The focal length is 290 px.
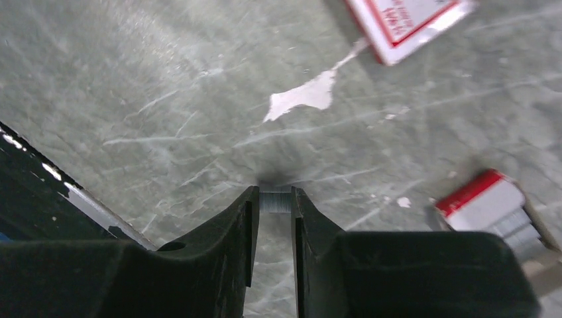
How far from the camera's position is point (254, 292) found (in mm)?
190

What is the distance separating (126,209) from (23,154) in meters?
0.056

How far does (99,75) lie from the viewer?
12.9cm

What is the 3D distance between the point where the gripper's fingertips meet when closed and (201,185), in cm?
4.1

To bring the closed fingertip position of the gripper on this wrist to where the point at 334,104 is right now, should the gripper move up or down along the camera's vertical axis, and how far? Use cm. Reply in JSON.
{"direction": "up", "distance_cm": 4.4}

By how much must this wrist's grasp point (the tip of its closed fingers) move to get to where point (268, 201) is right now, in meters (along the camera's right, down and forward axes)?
(-0.004, 0.005, 0.008)

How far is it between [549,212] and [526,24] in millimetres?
110

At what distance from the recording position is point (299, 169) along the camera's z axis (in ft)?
0.494

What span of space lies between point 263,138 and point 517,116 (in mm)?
124

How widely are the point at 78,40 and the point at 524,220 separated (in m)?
0.241

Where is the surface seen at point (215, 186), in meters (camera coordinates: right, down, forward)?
(-0.038, 0.016, 0.155)

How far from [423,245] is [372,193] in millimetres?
127

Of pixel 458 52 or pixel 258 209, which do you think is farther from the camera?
pixel 258 209

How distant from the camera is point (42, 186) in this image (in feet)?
0.502

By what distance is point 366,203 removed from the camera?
0.524 feet

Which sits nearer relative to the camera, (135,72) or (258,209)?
(135,72)

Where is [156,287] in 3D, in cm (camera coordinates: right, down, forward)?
(-2.0, 2.0, 4.3)

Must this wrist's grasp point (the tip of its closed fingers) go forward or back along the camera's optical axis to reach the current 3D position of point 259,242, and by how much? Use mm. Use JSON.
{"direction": "forward", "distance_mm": 22}

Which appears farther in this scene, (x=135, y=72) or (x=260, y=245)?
(x=260, y=245)

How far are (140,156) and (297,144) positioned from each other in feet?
0.266

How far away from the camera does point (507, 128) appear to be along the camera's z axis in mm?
141

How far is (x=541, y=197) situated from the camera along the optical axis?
159 millimetres

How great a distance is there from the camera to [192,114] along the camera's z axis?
137 millimetres

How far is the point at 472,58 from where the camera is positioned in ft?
0.417

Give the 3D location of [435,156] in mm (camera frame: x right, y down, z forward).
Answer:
(77, 0, 148)
